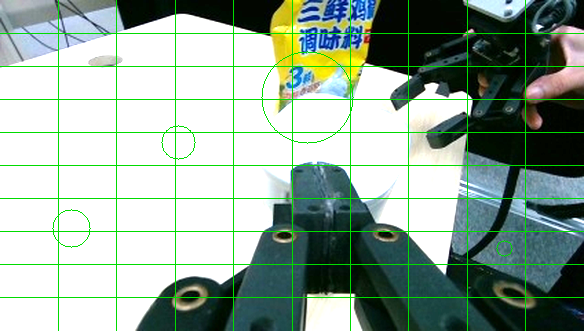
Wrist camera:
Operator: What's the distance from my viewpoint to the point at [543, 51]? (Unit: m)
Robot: The point at [543, 51] sits about 0.25 meters away.
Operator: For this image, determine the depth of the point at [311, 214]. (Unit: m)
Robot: About 0.08 meters.
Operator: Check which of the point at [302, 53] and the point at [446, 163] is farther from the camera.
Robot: The point at [446, 163].
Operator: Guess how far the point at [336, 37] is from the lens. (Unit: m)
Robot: About 0.26 meters.
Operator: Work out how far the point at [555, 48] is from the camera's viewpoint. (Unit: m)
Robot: 0.27 meters from the camera.
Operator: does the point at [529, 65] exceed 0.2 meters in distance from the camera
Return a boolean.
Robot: True
